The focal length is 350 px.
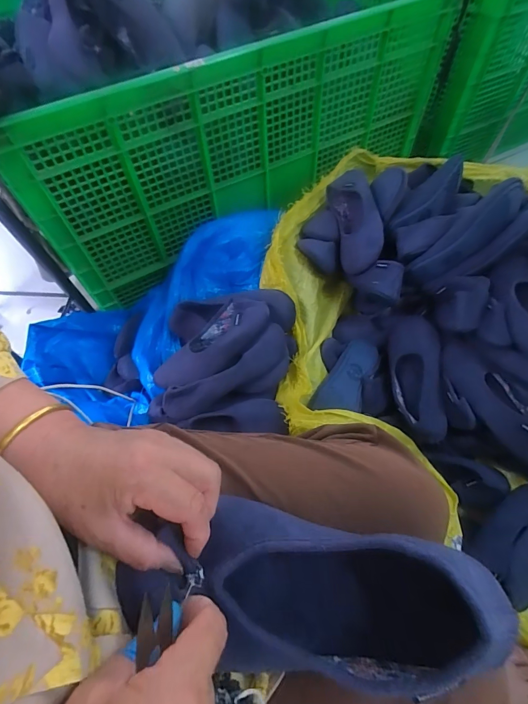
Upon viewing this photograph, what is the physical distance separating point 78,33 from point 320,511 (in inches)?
33.86

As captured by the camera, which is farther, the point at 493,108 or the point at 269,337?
the point at 493,108

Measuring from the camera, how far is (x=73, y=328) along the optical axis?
0.814 meters

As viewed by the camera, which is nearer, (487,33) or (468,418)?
(468,418)

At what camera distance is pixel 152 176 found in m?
0.723

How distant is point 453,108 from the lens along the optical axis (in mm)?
1073

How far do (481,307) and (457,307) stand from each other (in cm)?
4.1

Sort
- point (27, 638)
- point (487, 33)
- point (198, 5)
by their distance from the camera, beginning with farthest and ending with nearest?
point (487, 33) → point (198, 5) → point (27, 638)

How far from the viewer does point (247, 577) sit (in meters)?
0.254

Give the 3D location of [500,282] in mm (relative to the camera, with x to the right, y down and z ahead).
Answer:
(452, -134, 674)

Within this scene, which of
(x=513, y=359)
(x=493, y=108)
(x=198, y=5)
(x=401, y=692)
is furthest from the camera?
(x=493, y=108)

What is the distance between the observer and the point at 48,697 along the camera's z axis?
16.4 cm

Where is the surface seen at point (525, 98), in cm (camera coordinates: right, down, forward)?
(85.0, -82.6, 114.5)

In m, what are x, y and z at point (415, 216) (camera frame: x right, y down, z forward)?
(0.324, -0.289, 0.749)

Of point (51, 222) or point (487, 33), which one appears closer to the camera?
point (51, 222)

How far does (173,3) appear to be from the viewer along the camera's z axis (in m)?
0.826

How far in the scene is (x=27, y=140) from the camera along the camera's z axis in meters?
0.572

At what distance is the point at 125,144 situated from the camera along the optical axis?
2.130 feet

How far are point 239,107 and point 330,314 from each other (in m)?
0.462

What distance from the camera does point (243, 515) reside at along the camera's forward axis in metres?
0.257

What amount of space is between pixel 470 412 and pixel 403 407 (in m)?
0.116

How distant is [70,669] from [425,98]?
1.229m

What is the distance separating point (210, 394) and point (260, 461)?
0.358 meters
